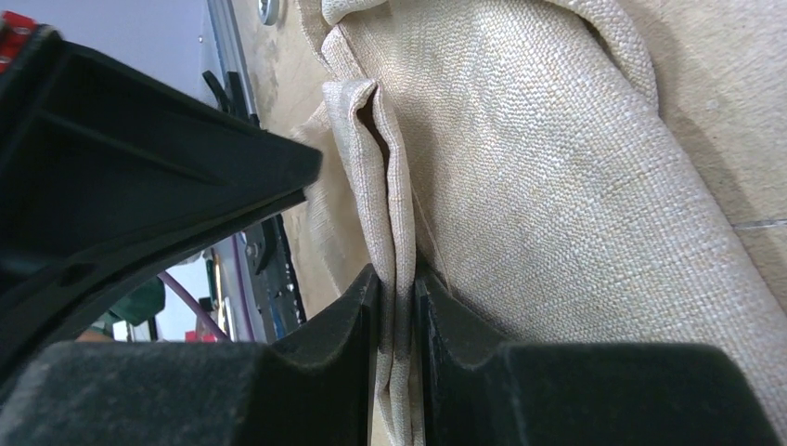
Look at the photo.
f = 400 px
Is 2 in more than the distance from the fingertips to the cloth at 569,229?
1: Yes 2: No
2
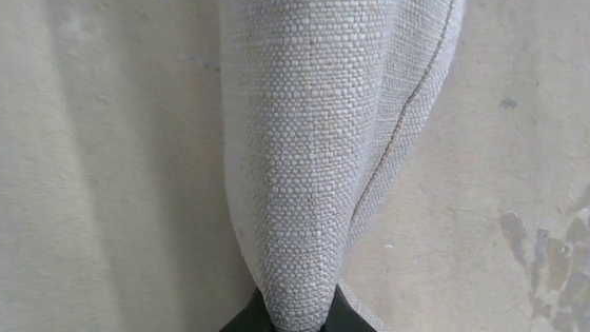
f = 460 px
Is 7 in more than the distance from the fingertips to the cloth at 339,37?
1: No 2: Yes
2
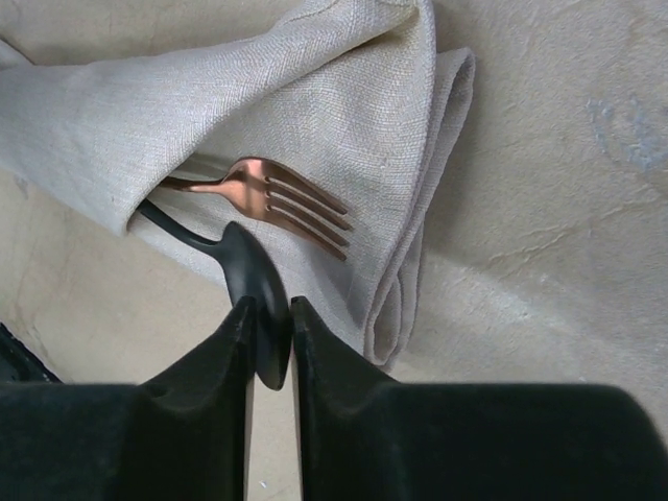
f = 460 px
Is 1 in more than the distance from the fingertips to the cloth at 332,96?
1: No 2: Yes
1
